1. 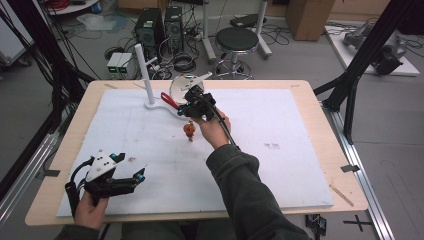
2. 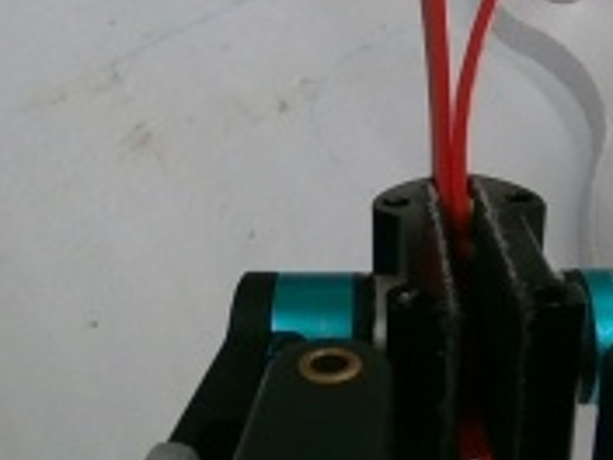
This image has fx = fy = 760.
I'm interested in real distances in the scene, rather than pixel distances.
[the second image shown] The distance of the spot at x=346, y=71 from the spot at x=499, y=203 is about two hundred eight millimetres.
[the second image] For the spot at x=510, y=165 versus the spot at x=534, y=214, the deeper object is the spot at x=510, y=165.
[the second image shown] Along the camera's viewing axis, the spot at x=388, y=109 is two hundred eighty-seven millimetres out.
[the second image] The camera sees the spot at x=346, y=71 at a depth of three hundred millimetres.
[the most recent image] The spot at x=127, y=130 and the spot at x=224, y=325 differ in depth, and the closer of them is the spot at x=224, y=325.
